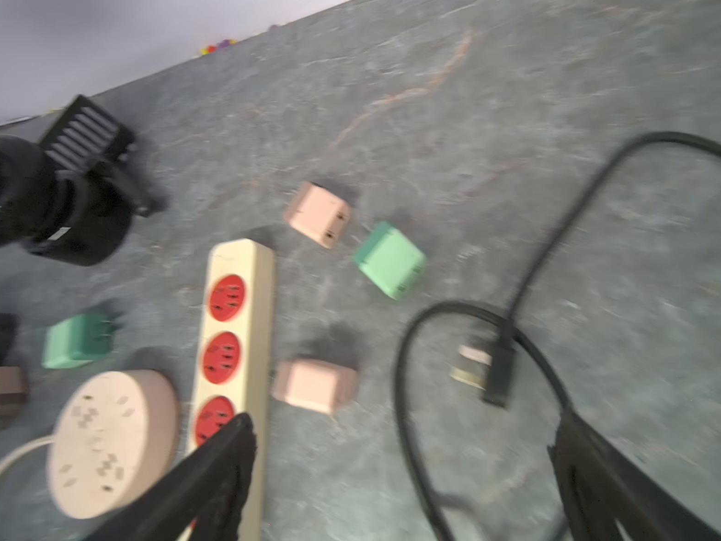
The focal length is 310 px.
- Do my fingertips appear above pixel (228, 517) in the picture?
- yes
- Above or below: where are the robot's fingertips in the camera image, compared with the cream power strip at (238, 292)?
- below
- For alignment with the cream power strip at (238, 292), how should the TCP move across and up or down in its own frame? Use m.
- left by 0.139 m, down by 0.053 m
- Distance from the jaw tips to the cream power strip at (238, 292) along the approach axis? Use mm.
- ~157 mm
